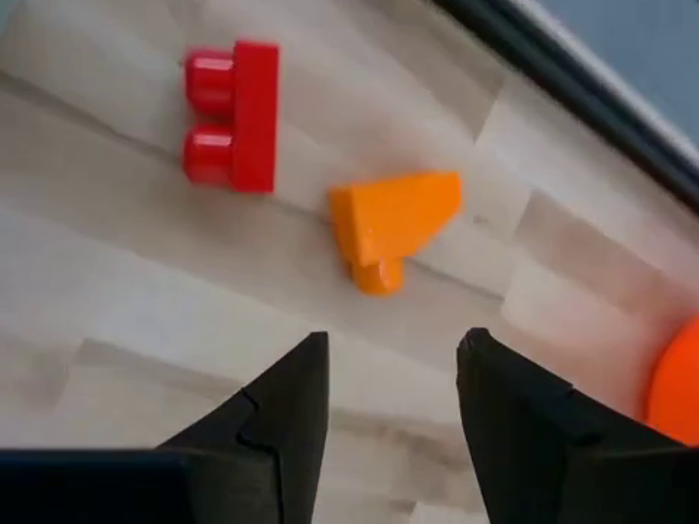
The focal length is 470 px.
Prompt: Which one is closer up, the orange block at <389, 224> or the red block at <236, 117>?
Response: red block

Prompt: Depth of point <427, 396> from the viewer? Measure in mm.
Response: 298

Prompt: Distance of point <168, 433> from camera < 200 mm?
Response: no

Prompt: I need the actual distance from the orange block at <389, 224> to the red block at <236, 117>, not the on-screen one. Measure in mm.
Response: 87

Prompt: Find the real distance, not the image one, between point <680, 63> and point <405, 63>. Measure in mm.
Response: 1695

